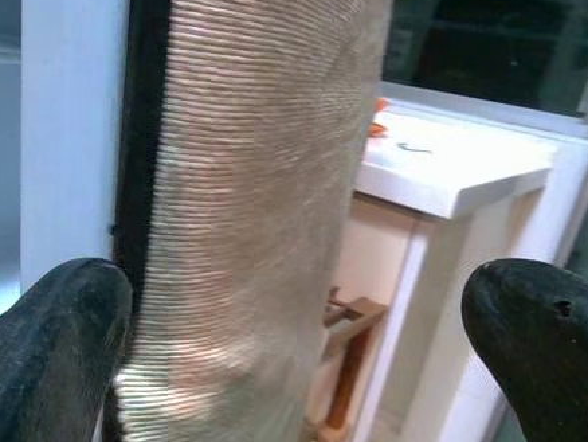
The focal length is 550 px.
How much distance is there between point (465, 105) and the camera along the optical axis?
1097mm

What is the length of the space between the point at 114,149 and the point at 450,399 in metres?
1.103

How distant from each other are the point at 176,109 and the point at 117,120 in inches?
0.57

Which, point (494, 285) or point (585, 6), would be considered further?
point (585, 6)

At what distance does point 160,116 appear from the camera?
12.1 cm

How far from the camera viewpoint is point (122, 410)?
0.452 feet

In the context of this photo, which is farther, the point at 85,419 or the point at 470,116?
the point at 470,116

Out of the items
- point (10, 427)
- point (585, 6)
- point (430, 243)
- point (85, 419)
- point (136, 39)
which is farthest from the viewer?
point (585, 6)

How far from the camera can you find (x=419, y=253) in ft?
2.107

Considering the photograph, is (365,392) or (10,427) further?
(365,392)

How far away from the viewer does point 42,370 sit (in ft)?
0.202

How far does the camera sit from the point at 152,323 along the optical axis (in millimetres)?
134

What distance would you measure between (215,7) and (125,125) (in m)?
0.033

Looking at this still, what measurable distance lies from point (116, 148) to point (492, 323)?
8.8 cm

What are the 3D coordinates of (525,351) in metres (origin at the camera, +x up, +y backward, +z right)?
(-0.020, -0.084, 0.035)

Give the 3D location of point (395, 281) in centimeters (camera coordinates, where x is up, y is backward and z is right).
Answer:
(-7.4, -66.0, 12.1)

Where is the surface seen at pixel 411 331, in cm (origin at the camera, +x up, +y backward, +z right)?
(-14.3, -70.7, 15.1)

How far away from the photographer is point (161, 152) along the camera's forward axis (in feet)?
0.405

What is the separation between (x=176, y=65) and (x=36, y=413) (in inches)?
3.20

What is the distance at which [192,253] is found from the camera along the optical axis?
0.439ft

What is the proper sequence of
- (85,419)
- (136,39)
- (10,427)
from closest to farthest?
(10,427), (85,419), (136,39)

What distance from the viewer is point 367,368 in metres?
0.688
